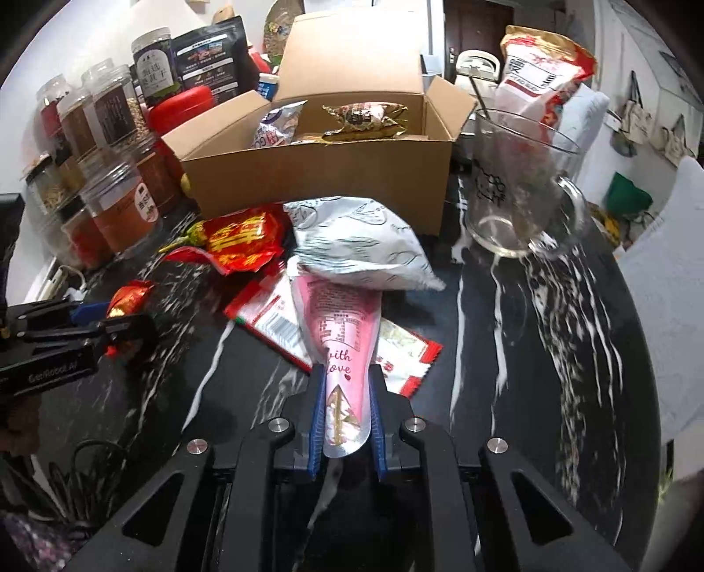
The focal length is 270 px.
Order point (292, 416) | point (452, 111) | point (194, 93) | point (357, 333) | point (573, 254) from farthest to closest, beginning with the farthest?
1. point (194, 93)
2. point (573, 254)
3. point (452, 111)
4. point (357, 333)
5. point (292, 416)

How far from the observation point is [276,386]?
15.2 centimetres

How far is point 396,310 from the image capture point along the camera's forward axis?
0.178 m

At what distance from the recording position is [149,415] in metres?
0.139

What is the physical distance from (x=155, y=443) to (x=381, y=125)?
0.338 m

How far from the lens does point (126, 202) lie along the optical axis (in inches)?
8.41

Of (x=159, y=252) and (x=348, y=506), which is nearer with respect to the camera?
(x=348, y=506)

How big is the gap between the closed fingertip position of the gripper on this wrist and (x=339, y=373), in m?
0.005

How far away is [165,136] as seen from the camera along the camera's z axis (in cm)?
18.1

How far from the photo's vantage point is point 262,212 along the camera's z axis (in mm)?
206

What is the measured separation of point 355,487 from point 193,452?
0.288 feet

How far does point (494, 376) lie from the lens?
0.142 meters

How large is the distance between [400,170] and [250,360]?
0.167 meters

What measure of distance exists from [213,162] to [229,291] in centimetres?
11.1

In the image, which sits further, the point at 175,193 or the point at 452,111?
the point at 175,193

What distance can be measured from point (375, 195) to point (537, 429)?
19.8 centimetres

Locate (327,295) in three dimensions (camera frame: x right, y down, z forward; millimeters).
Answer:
(-11, -3, 157)

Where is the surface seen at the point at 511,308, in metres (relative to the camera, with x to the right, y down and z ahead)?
(0.120, 0.006, 0.171)

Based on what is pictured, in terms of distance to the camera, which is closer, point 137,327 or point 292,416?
point 292,416

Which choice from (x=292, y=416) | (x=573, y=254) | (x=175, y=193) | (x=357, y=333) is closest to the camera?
(x=292, y=416)

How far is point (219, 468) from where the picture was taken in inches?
2.38

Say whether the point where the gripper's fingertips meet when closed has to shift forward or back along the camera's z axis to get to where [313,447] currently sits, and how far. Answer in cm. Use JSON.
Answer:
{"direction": "back", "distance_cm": 5.6}

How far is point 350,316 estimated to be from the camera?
14.9 centimetres

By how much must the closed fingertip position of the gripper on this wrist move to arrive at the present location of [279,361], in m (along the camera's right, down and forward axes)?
(-0.043, 0.002, 0.033)

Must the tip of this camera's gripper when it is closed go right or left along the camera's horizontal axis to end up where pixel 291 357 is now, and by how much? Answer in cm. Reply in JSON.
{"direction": "left", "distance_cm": 3.4}

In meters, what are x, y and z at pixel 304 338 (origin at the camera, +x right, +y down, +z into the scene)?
(-0.024, 0.022, 0.155)

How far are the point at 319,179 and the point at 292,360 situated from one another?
132 mm
